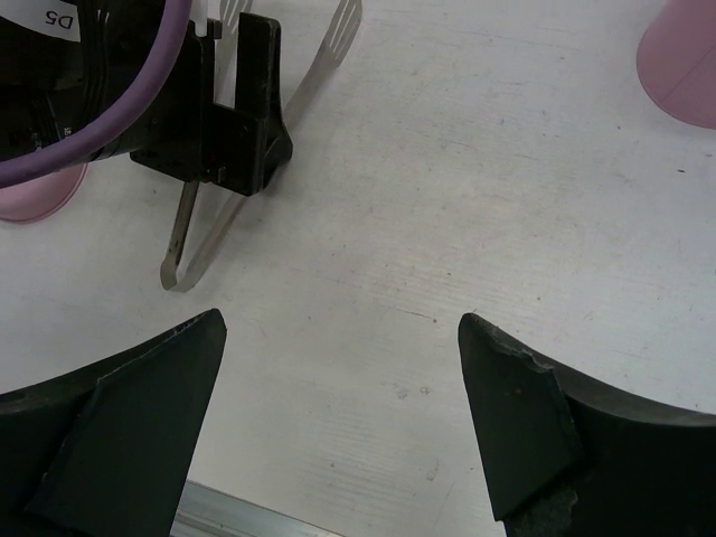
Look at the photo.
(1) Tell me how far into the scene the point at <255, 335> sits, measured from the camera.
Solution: 326 mm
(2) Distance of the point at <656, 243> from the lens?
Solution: 297 mm
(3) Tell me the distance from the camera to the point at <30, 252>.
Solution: 368 mm
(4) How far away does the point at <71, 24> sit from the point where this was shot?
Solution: 147 mm
